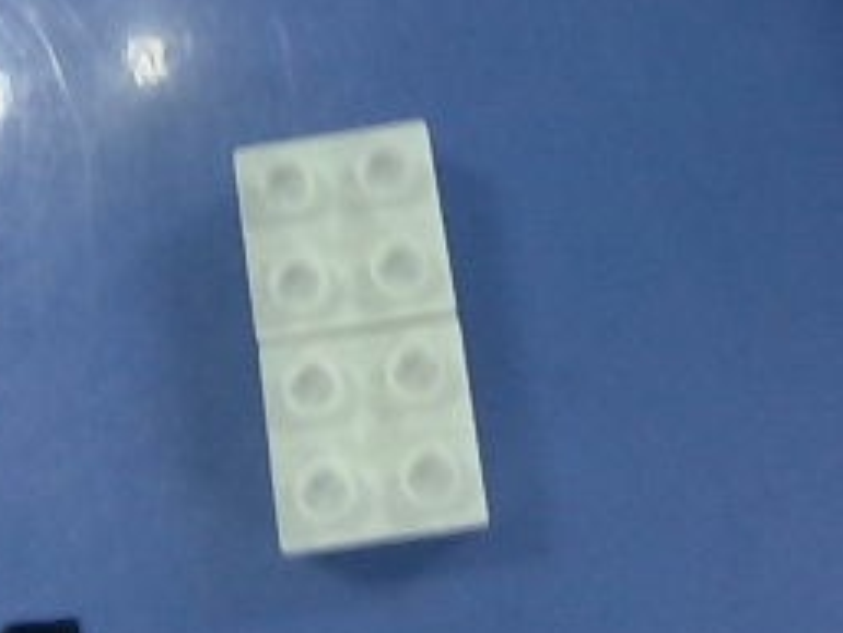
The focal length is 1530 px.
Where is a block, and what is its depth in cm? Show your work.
Location: (369, 405)
Endpoints: (330, 136), (386, 542)
Span in the image = sqrt((386 - 330)**2 + (542 - 136)**2) = 410 px
Actual span ~ 6.3 cm
Distance = focal length * actual span / span in the image = 1530 * 6.3 / 410 = 23.5 cm
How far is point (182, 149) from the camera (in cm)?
26.7
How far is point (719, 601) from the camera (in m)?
0.243
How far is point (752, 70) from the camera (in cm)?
26.8
